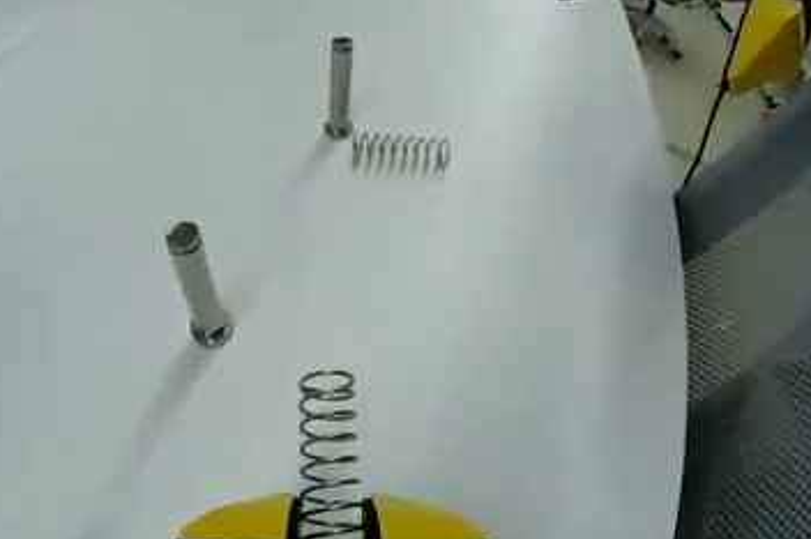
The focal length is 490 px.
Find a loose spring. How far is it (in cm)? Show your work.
Position in the image: (404, 153)
Opposite edges: (350, 150), (449, 157)
Apparent size = sqrt((449 - 350)^2 + (157 - 150)^2) = 99 px
Real size ≈ 5.5 cm
Distance = focal length * real size / apparent size = 490 * 5.5 / 99 = 27.2 cm
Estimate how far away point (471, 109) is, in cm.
29.9
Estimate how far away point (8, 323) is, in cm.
18.9
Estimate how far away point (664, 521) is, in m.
0.146
